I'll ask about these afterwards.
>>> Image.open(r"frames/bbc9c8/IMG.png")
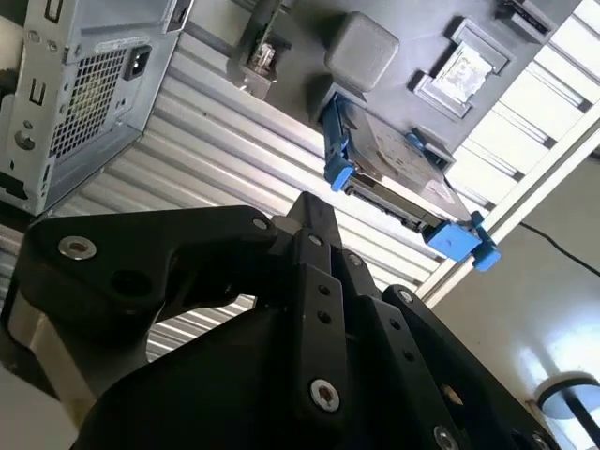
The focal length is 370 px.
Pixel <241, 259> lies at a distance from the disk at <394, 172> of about 0.151 meters.
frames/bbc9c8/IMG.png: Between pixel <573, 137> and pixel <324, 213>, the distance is 0.328 meters.
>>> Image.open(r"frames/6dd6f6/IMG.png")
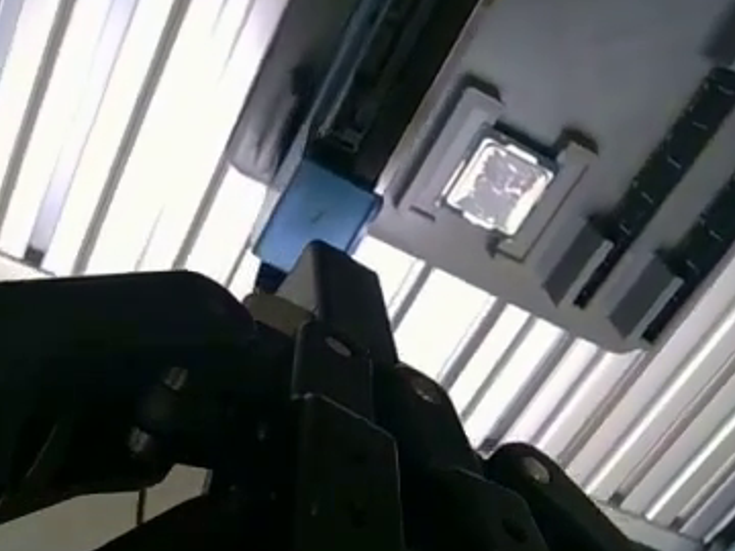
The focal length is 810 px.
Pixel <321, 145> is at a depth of 0.180 meters.
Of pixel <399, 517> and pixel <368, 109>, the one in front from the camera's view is pixel <399, 517>.
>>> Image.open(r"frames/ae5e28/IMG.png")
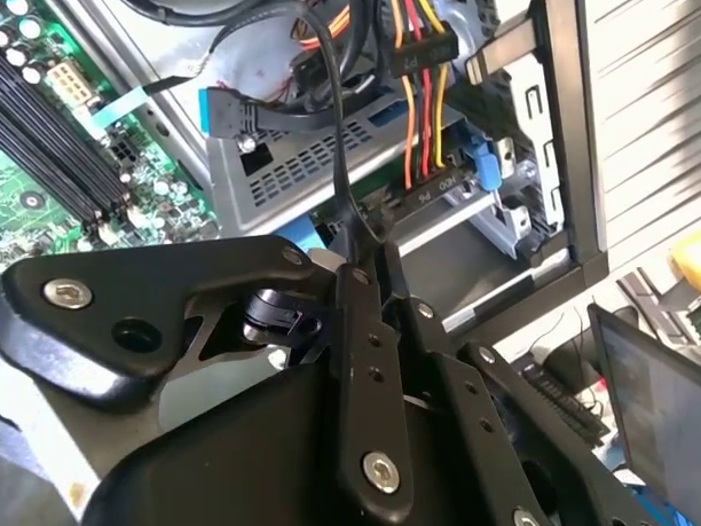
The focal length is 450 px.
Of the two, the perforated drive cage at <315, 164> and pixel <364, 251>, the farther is the perforated drive cage at <315, 164>.
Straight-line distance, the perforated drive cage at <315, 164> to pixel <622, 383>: 0.640 meters.
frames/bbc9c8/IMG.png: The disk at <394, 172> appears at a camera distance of 0.223 meters.
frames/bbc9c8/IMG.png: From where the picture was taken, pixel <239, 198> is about 0.384 meters away.
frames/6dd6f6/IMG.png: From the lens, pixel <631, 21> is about 0.316 meters away.
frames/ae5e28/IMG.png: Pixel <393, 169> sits 0.179 meters from the camera.
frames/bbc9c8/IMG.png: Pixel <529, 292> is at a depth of 1.419 meters.
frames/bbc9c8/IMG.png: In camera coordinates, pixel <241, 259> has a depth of 0.096 meters.
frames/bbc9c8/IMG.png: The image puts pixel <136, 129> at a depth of 0.331 meters.
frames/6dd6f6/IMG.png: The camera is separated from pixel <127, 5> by 0.306 meters.
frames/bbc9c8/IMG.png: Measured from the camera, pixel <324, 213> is 0.144 meters away.
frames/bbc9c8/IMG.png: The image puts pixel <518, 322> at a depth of 1.505 meters.
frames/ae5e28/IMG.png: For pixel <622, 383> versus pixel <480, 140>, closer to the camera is pixel <480, 140>.
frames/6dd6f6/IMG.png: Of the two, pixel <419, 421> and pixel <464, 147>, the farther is pixel <464, 147>.
